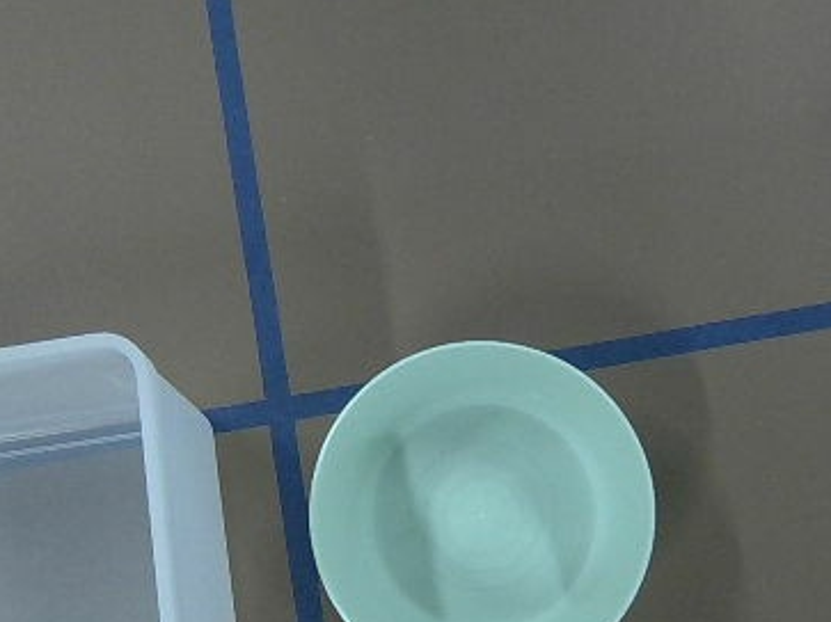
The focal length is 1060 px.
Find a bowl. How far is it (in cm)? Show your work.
Location: (481, 513)
Edge pixels: (310, 515), (653, 515)
Size in the image = 653 - 310 = 343 px
Real size ≈ 12.0 cm
Distance from the camera = focal length * real size / size in the image = 1060 * 12.0 / 343 = 37.1 cm
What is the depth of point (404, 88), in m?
0.43
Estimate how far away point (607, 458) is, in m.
0.39
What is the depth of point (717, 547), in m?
0.41
